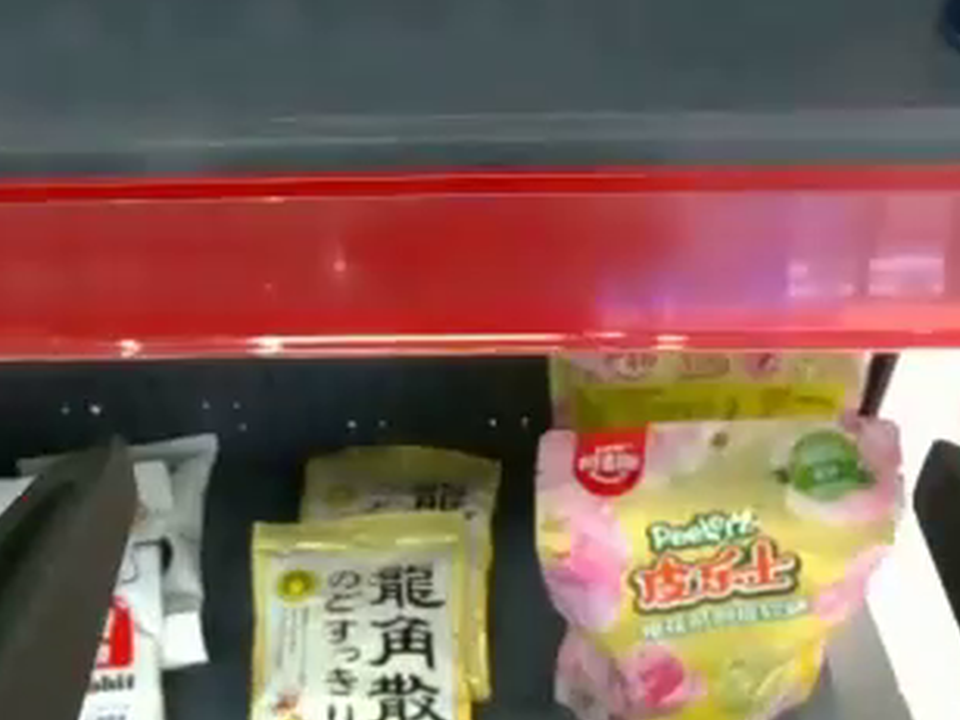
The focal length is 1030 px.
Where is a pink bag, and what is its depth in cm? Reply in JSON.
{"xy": [715, 571], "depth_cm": 48.8}
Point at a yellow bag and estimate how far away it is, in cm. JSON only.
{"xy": [356, 665], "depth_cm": 58.4}
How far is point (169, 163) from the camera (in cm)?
21.9
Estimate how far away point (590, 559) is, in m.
0.49
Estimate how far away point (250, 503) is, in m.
0.69
